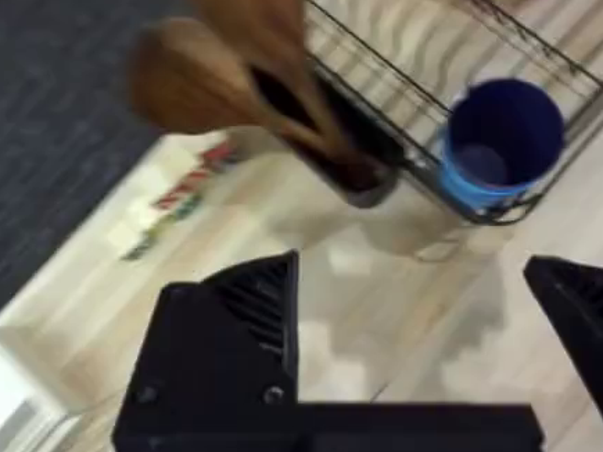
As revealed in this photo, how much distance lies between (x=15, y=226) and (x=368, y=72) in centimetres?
130.8

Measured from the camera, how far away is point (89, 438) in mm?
468

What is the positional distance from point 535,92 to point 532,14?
7.69 inches

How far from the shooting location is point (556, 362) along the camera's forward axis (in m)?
0.438

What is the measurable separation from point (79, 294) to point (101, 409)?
11.1 centimetres

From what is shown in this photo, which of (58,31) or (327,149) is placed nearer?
(327,149)

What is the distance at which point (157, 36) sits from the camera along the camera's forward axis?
28.4cm

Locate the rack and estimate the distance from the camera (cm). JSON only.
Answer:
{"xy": [415, 68], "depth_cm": 49.6}

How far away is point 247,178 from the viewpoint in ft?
1.628

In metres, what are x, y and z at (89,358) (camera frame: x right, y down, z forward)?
(-0.203, 0.126, 0.482)

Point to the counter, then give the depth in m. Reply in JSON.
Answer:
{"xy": [415, 268], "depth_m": 0.465}

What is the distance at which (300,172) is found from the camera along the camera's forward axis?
19.36 inches

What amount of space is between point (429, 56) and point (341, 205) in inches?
6.77

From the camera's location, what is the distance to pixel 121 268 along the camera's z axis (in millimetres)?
494

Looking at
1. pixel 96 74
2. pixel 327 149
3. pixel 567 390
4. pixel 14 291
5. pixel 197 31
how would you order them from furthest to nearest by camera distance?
pixel 96 74, pixel 14 291, pixel 567 390, pixel 327 149, pixel 197 31

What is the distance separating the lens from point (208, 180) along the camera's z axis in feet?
1.576

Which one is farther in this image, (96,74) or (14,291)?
(96,74)

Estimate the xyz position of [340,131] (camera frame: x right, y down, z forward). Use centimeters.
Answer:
(2.8, -6.9, 36.9)

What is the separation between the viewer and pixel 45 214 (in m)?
1.449
